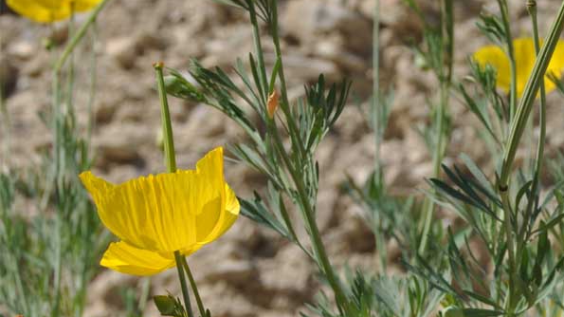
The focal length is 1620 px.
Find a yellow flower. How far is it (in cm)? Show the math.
Location: (163, 214)
Edges: (112, 232), (232, 192)
Size in the image = √((232 − 112)² + (232 − 192)²) = 126 px
Actual size ≈ 3.6 cm
Depth = focal length × actual size ÷ size in the image = 1620 × 3.6 ÷ 126 = 46.3 cm
